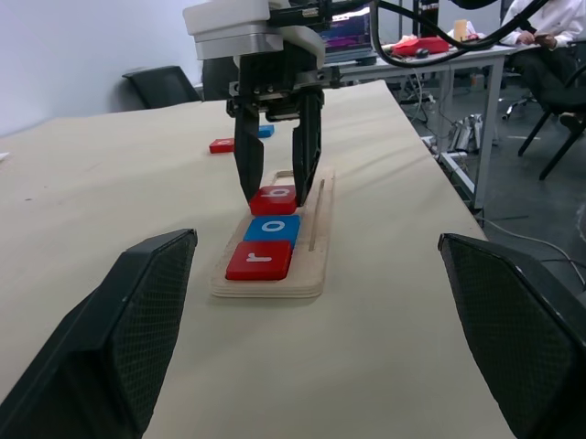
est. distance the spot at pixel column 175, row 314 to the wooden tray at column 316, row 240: 12.9 centimeters
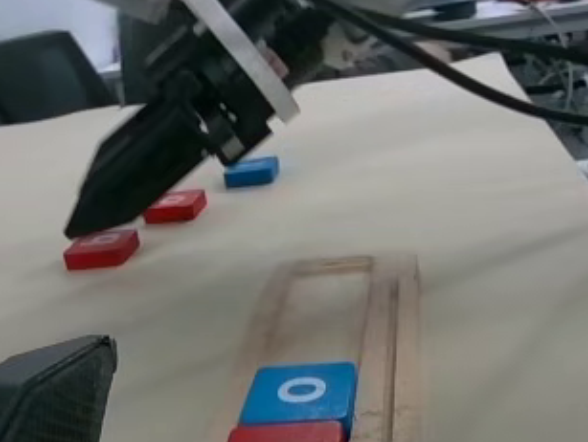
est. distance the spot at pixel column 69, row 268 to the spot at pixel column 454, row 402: 21.4 centimeters
